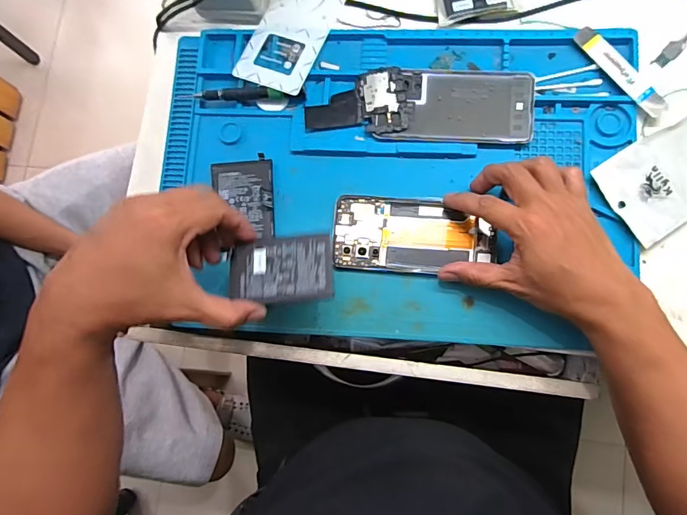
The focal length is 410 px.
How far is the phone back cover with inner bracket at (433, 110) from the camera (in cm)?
41.5
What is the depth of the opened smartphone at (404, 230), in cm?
40.8
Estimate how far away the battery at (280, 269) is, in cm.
36.1
